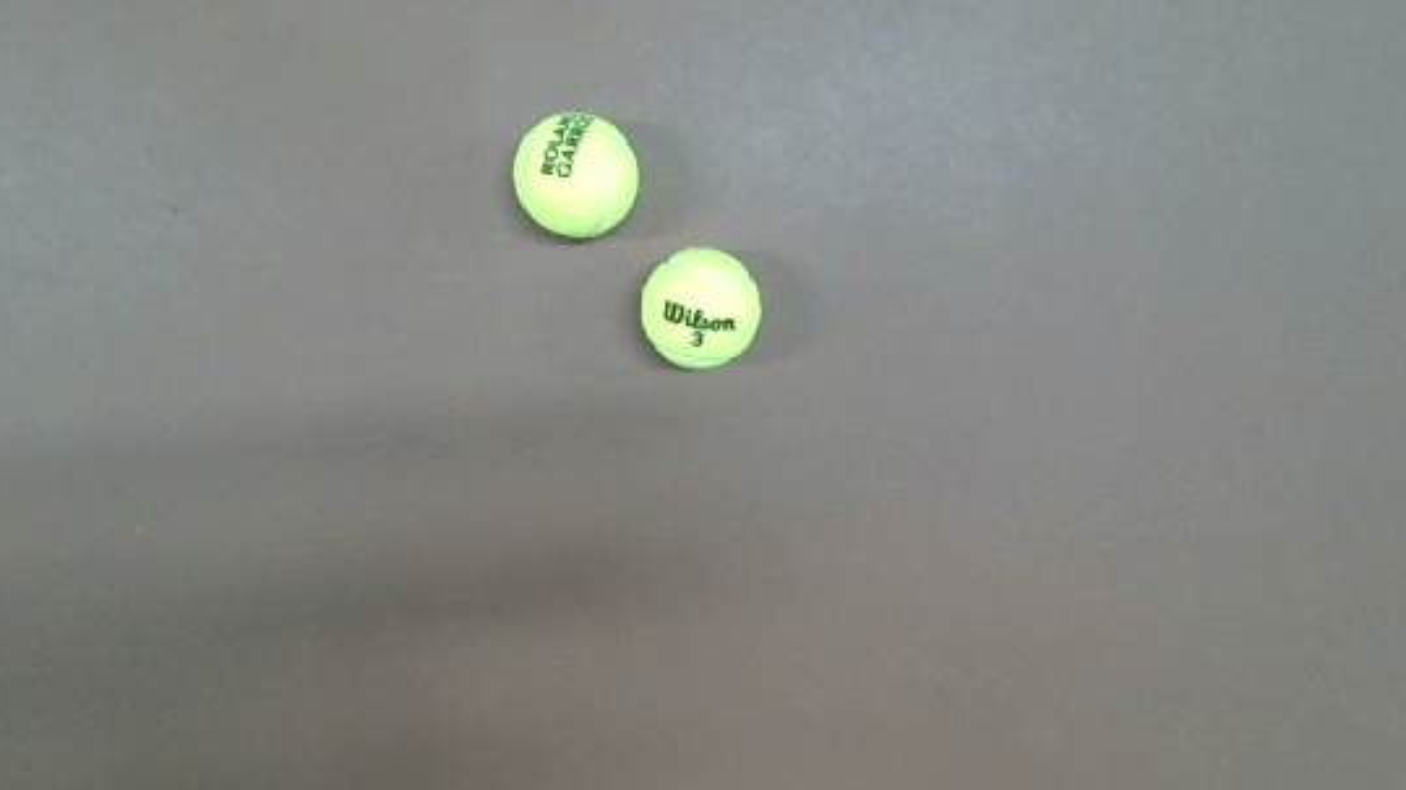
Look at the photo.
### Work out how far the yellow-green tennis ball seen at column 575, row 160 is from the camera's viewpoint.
53 cm.

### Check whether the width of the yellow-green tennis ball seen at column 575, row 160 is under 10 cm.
Yes.

